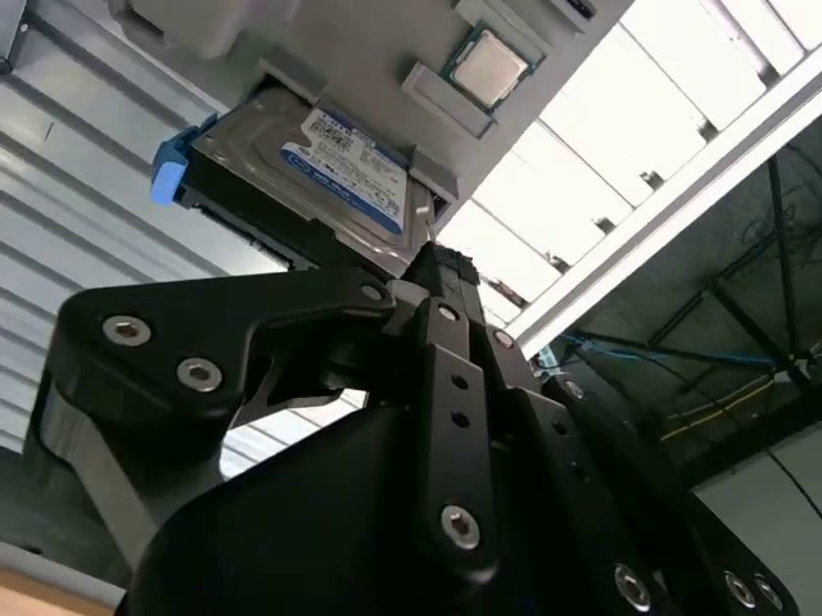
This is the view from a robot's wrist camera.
- Swinging the camera right or left: which one points it more away from the blue bracket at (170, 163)? Return JSON.
- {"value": "right"}
- If a horizontal line sweeps down the photo from its top edge, which would it touch first, the small silver chip at (489, 69) or the blue bracket? Return JSON.
- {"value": "the small silver chip"}
- If every pixel's x were replaced by width minus x, which side would the blue bracket land on, right or left? Return JSON.
- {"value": "right"}
